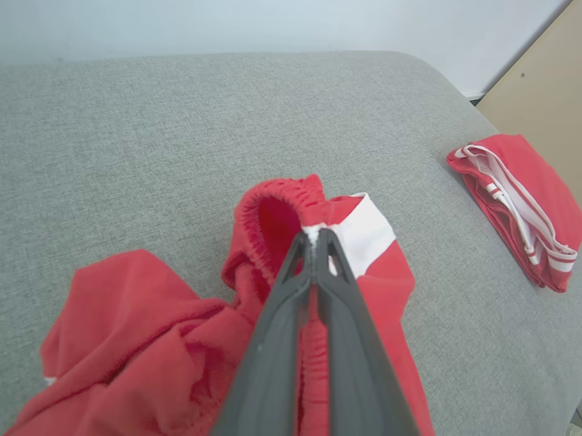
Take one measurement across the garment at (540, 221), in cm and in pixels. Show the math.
True span ≈ 15.5 cm
Endpoints: (483, 140), (572, 266)
Span in pixels = √((572 - 483)² + (266 - 140)²) = 154 px
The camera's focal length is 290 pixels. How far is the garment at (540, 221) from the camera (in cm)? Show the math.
Depth = focal length · true span / span in pixels = 290 · 15.5 / 154 = 29.2 cm
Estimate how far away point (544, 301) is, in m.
0.282
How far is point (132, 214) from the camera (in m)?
0.170
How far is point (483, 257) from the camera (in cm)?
26.9
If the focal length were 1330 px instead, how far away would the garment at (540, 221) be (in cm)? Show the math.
Depth = focal length · true span / span in pixels = 1330 · 15.5 / 154 = 133.9 cm
